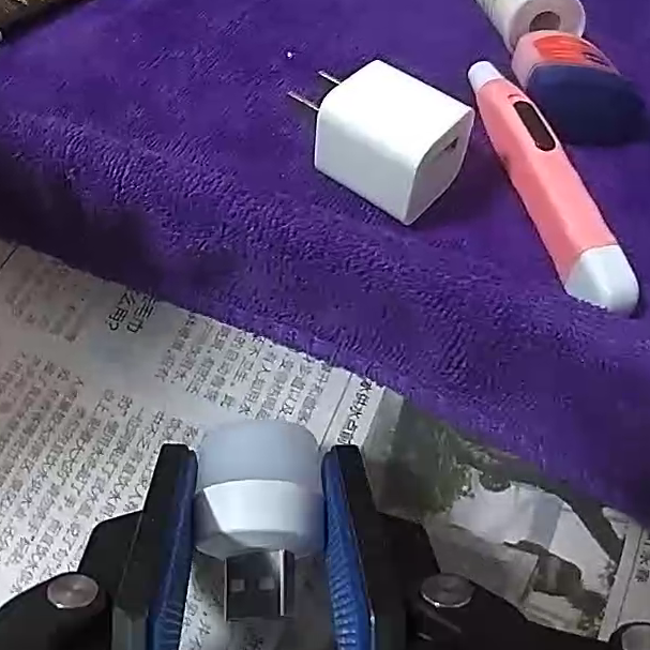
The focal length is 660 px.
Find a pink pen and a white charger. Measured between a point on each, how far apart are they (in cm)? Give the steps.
Pink pen: at (593, 269), depth ~ 13.2 cm
White charger: at (391, 138), depth ~ 14.2 cm
Offset across the image ~ 5.3 cm
Depth offset = 14.2 - 13.2 = 1.0 cm
Distance = sqrt(offset across the image**2 + depth offset**2) = sqrt(5.3**2 + 1.0**2) = 5.4 cm
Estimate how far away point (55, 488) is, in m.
0.128
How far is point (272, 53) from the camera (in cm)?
20.1
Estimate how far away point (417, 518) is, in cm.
12.3
